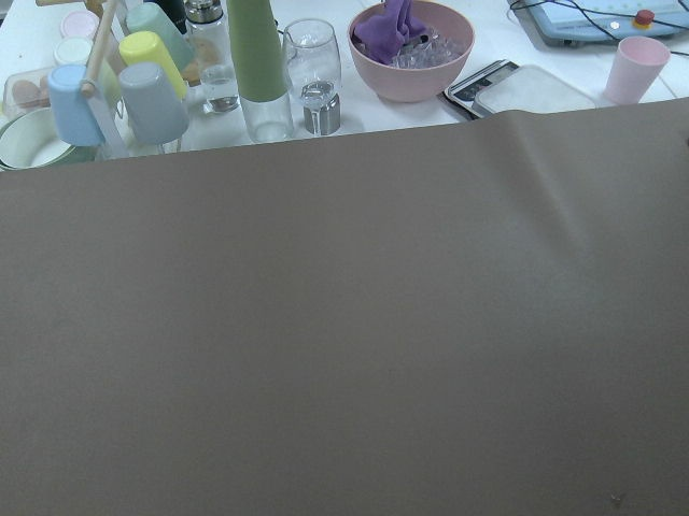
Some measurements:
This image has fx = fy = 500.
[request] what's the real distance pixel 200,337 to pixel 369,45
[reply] About 0.518 metres
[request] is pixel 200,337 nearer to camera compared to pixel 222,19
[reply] Yep
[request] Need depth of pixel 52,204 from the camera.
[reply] About 0.574 metres
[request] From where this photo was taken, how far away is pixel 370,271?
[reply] About 0.515 metres
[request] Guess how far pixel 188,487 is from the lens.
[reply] About 0.400 metres
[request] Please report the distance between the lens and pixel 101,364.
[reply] About 0.461 metres
